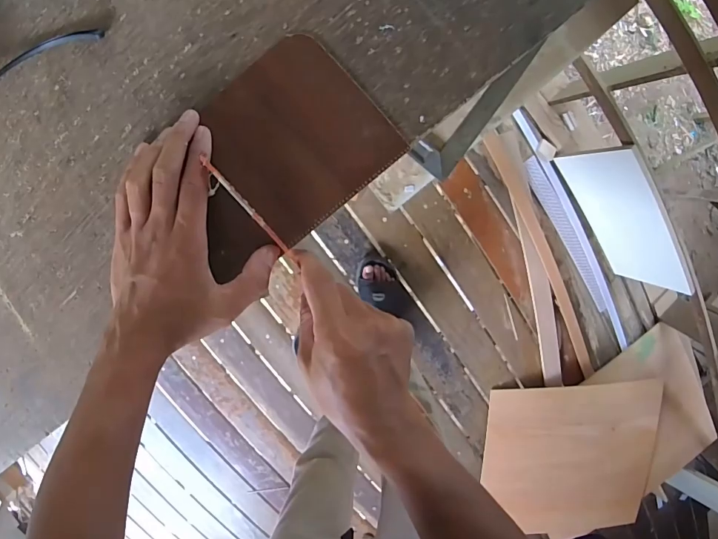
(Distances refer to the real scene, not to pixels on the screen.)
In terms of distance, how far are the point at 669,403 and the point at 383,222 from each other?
1065 millimetres

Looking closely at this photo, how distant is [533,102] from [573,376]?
0.779m

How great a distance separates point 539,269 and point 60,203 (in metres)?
1.119

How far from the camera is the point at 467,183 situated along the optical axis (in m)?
1.124

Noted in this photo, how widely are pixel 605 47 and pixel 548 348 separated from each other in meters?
4.021

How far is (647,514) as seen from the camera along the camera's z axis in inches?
54.05

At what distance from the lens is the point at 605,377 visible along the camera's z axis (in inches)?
48.19

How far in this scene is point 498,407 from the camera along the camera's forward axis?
4.084ft

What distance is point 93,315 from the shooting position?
0.324m

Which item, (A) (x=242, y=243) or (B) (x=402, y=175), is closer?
(A) (x=242, y=243)

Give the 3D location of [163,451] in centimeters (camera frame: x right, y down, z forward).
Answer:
(-59.6, 59.1, 126.5)

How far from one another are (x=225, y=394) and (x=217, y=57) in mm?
1091

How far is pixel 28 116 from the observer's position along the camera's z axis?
0.286 m

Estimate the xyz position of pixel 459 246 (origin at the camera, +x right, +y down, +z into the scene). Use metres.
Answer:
(0.260, -0.056, 1.161)

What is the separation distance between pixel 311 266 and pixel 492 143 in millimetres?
946

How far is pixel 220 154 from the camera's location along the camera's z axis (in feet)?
0.985

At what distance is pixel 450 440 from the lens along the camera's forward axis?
1252mm

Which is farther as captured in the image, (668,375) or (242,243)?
(668,375)

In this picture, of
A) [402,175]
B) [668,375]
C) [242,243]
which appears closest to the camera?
[242,243]

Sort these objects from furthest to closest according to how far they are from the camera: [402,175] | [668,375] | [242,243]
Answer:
[668,375] > [402,175] > [242,243]

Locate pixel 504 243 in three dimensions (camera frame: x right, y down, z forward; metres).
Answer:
(0.385, -0.063, 1.159)

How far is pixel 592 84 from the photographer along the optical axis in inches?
30.47

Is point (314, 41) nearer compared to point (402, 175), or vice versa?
point (314, 41)
